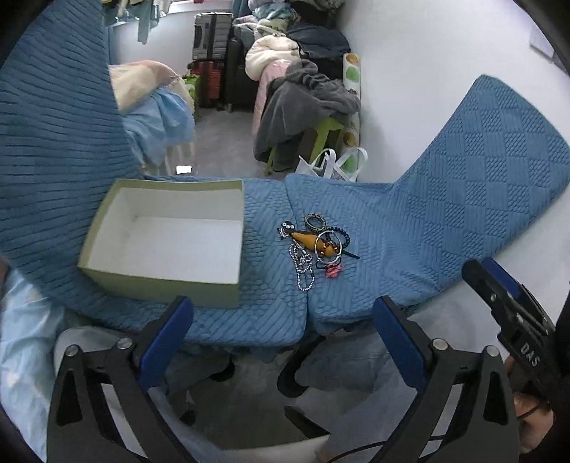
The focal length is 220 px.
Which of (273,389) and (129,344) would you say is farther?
(273,389)

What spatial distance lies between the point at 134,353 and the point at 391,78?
107.9 centimetres

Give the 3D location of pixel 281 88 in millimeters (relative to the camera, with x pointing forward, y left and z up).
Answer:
(812, 5, 645)

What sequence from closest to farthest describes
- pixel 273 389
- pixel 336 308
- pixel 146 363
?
pixel 146 363 < pixel 336 308 < pixel 273 389

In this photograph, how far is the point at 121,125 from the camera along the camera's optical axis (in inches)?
12.33

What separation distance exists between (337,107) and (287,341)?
0.791 m

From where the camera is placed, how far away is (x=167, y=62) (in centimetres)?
142.9

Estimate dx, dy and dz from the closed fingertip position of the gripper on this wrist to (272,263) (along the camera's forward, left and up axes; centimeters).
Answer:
(26.3, 1.7, -1.7)

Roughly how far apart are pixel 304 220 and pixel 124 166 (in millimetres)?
403

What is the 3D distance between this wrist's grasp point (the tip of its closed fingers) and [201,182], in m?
0.266

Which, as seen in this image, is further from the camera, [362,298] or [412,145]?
[412,145]

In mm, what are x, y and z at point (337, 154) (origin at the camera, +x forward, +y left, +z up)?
(1038, -279, 406)

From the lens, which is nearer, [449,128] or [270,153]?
[449,128]

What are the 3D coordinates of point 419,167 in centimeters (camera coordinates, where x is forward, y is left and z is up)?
(51.7, -39.1, 19.0)

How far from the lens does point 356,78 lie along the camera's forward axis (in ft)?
2.896

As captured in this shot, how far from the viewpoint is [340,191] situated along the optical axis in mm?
555

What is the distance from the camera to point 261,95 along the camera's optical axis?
3.583ft

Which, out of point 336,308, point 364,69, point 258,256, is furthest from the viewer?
point 364,69

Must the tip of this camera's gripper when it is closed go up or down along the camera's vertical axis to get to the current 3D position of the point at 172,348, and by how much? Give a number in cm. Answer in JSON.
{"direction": "down", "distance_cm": 1.8}

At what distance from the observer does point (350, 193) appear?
22.22 inches

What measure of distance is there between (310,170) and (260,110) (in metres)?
0.656

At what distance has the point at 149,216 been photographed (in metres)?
0.393

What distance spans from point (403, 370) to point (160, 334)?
10.6cm

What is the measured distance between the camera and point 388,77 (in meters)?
0.691

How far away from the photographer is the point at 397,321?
8.5 centimetres

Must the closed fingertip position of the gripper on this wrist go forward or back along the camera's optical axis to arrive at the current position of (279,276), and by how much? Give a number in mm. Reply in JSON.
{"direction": "forward", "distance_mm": 250}

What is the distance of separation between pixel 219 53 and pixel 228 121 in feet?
1.863
